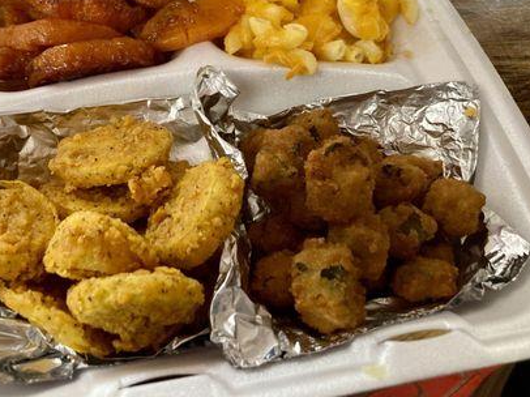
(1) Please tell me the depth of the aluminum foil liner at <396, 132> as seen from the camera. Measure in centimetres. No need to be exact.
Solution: Looks like 39cm.
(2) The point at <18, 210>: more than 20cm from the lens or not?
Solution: yes
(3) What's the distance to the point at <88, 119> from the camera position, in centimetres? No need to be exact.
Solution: Looks like 38cm.
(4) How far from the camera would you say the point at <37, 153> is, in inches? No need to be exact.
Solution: Somewhere near 15in.
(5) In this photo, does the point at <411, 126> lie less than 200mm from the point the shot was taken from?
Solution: no
